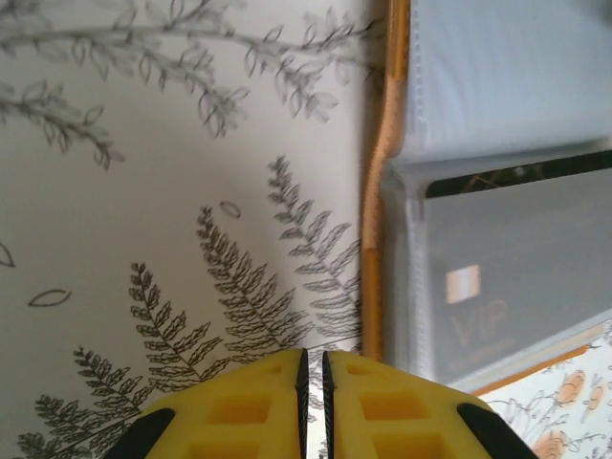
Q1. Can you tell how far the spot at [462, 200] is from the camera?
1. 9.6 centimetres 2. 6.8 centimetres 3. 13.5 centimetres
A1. 1

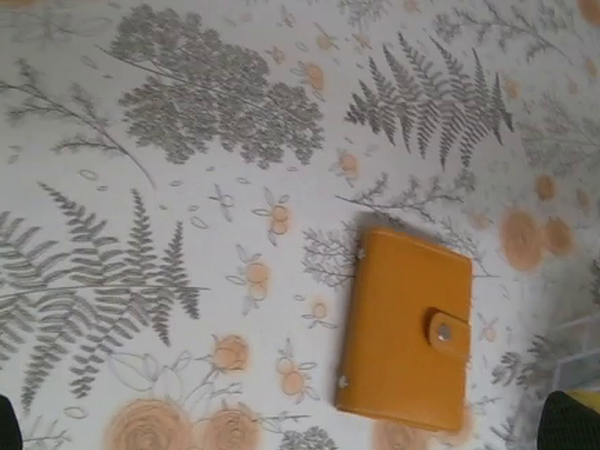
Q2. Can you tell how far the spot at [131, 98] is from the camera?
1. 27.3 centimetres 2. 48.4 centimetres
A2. 1

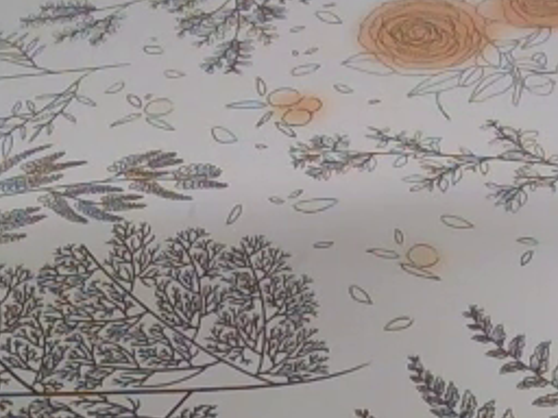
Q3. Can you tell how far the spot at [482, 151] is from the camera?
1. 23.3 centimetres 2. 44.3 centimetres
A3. 1

